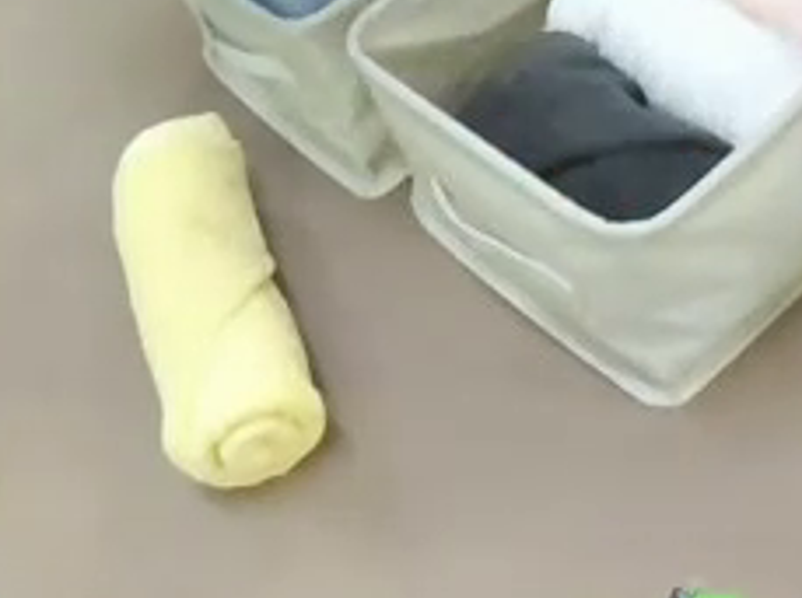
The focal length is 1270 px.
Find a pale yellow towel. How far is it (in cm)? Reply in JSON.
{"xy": [243, 410], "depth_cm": 62.6}
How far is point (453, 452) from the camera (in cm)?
64.9
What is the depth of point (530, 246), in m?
0.603
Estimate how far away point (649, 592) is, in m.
0.567
